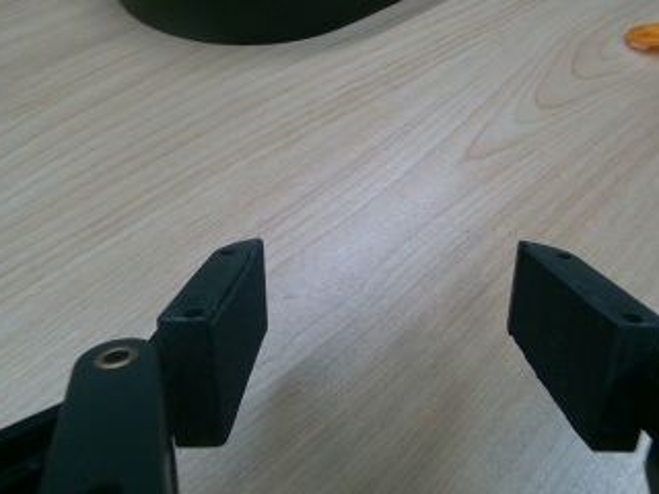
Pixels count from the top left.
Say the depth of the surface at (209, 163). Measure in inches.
6.4

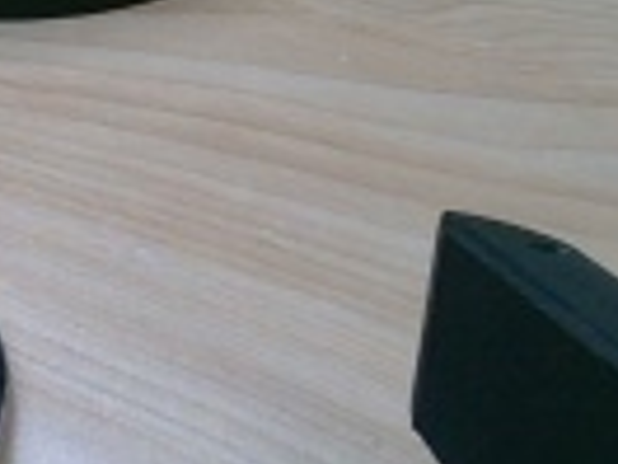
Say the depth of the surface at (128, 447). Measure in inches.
6.1

